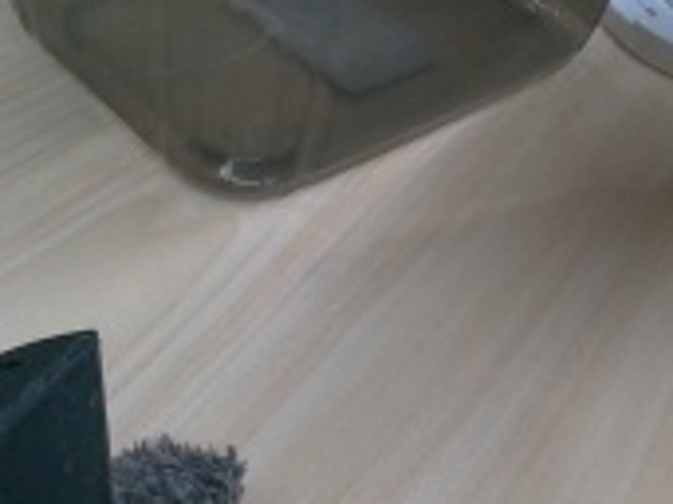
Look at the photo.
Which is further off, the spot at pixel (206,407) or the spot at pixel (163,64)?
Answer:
The spot at pixel (163,64)
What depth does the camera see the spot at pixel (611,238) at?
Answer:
0.271 m
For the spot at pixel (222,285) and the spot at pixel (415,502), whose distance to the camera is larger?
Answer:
The spot at pixel (222,285)
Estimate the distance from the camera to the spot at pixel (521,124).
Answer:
0.308 m
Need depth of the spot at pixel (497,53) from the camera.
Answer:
0.290 m
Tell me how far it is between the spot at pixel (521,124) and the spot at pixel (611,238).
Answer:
0.059 m
